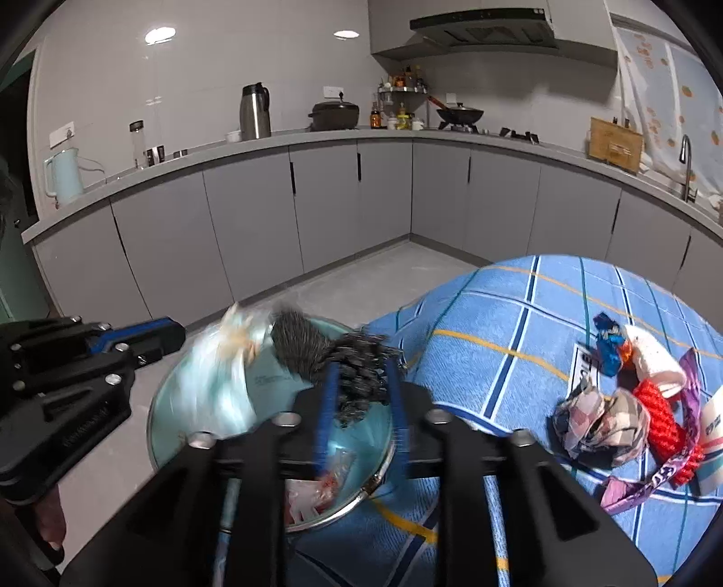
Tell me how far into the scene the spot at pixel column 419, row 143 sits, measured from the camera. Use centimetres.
150.1cm
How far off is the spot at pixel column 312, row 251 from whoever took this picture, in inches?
55.6in
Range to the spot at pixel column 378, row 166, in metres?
1.446m
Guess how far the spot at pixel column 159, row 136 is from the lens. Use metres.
1.046m
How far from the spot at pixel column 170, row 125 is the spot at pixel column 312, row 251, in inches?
44.3in
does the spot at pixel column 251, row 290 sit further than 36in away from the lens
yes
